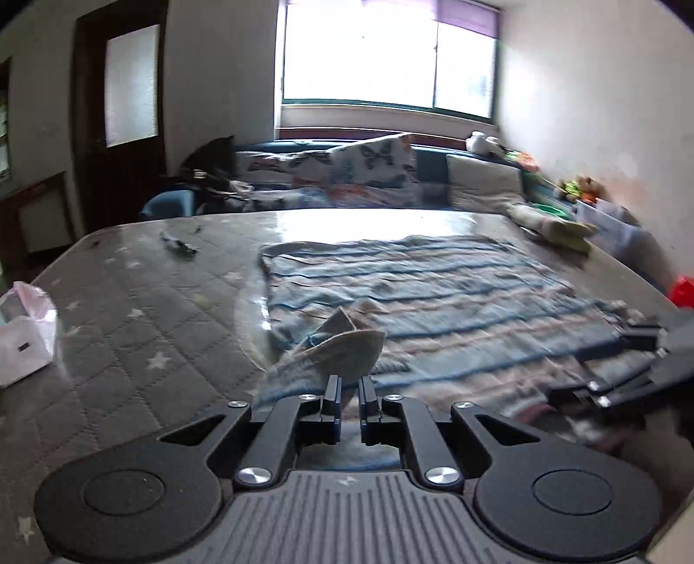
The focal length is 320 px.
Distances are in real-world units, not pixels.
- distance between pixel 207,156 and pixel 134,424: 190 centimeters
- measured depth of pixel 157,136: 170 centimeters
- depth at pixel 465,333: 30 centimeters
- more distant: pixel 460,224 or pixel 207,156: pixel 207,156
